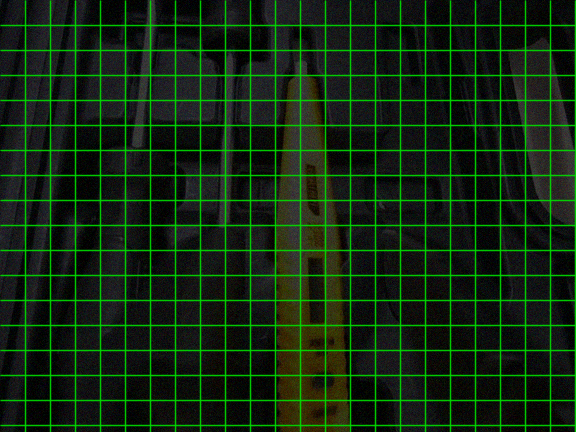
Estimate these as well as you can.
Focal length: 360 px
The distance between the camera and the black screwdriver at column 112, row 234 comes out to 3.6 inches.
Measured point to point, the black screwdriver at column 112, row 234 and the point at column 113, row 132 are 1.3 inches apart.
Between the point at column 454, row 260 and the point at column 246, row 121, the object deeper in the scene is the point at column 246, row 121.
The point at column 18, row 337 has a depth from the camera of 3.3 inches.
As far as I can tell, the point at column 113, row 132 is 4.2 inches from the camera.
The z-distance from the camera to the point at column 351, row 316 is 4.1 inches.
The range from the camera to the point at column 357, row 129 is 4.3 inches.
